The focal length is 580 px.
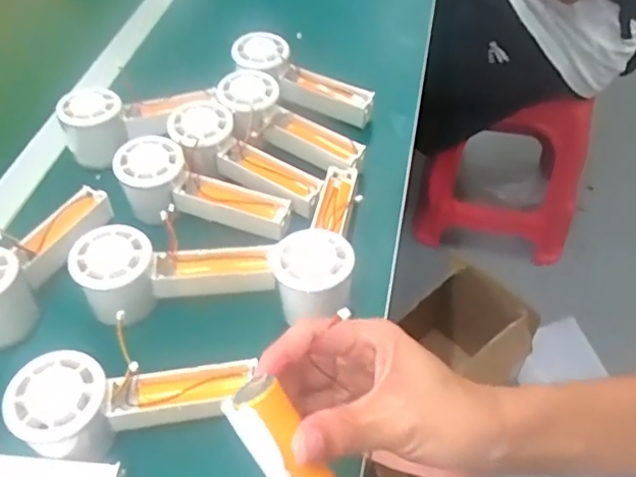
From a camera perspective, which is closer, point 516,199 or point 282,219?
point 282,219

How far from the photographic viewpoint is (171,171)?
18.63 inches

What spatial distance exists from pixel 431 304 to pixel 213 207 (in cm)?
66.6

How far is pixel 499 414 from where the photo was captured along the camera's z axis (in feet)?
0.939

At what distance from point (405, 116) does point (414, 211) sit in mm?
358

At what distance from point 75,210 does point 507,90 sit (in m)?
0.836

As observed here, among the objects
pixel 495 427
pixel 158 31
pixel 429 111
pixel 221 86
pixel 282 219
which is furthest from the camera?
pixel 429 111

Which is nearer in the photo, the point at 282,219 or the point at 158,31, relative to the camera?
the point at 282,219

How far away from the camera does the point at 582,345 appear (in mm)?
1243

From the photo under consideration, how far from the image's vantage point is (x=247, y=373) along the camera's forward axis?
38.4cm

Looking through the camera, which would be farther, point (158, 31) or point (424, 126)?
point (424, 126)

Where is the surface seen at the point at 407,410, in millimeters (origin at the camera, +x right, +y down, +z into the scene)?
(41, 80, 267)

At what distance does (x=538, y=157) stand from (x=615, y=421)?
1.265 metres

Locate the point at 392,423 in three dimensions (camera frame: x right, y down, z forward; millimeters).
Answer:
(34, 84, 260)

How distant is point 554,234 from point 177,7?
93.4cm

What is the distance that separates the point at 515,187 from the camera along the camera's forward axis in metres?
1.467

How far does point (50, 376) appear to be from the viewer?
0.355 meters

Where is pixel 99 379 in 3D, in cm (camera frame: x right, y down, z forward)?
(-13.7, 8.8, 36.0)

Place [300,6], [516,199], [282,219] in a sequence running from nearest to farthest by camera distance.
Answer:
[282,219], [300,6], [516,199]

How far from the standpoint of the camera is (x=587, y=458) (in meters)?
0.305

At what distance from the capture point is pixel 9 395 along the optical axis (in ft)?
1.146

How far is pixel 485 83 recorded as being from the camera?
1.059 meters
